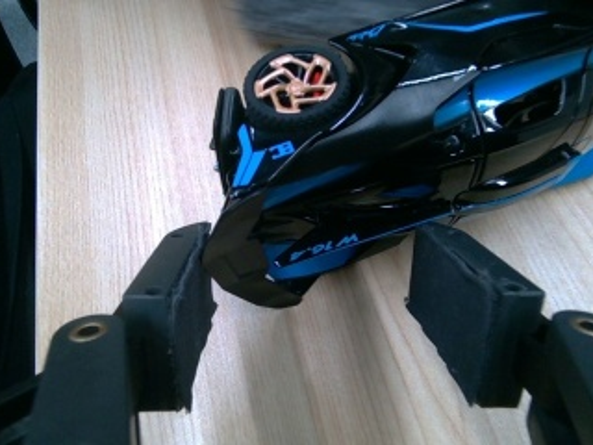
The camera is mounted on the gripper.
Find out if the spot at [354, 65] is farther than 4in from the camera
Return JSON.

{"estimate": false}

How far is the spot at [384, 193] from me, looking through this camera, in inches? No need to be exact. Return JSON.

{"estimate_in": 3}

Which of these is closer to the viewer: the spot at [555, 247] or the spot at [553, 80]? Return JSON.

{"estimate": "spot at [553, 80]"}

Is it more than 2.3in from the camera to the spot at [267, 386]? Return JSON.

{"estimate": true}

